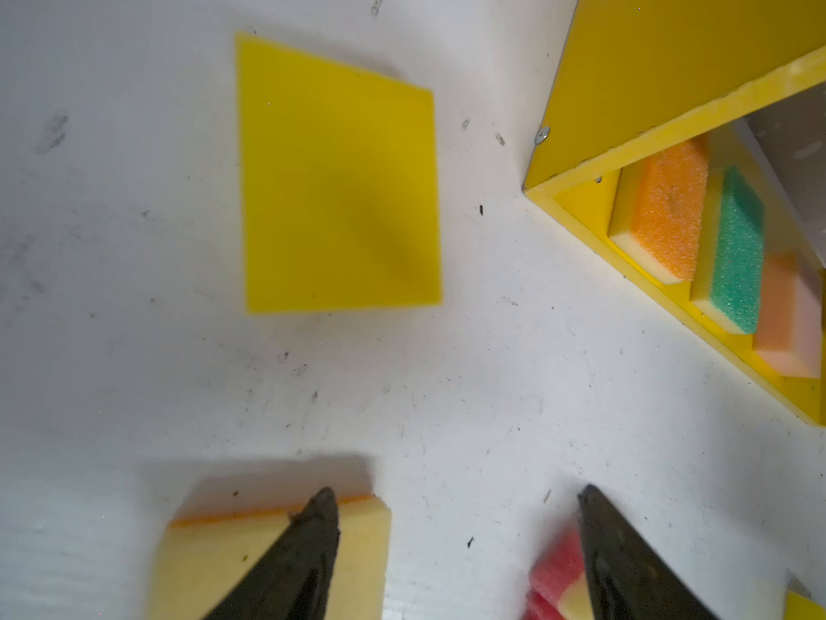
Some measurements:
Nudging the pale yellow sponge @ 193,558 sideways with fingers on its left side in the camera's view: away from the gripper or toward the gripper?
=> toward the gripper
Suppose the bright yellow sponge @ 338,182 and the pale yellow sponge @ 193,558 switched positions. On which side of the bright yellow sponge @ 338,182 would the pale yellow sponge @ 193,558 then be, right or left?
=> right
